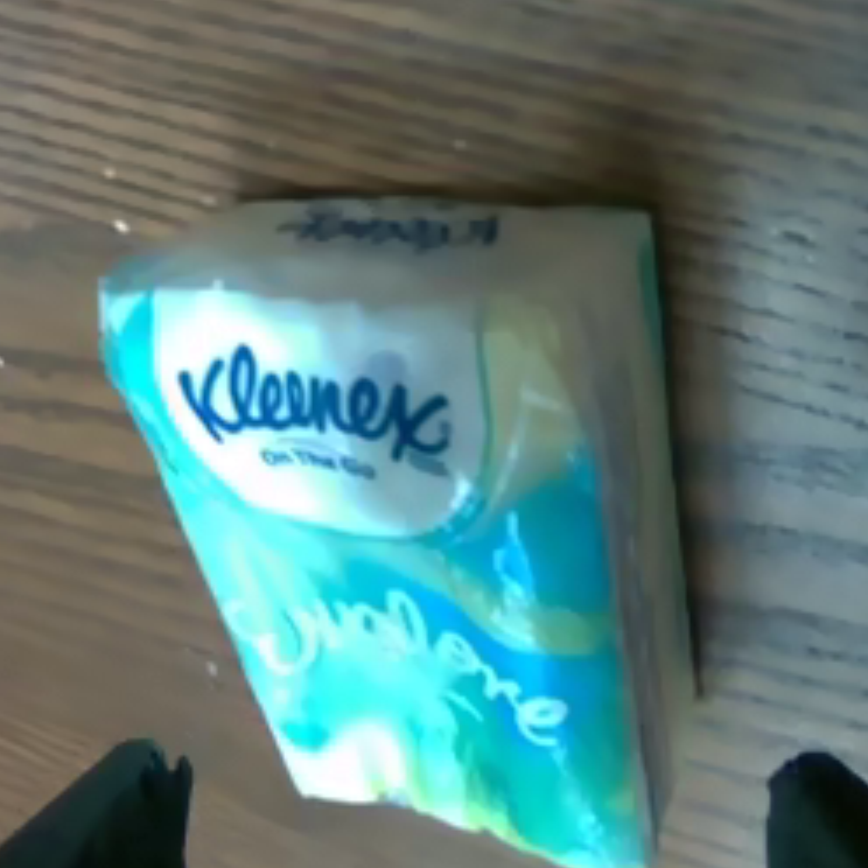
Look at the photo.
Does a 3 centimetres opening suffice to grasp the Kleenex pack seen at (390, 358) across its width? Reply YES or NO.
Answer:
NO
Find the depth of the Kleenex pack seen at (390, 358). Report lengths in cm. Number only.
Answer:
10
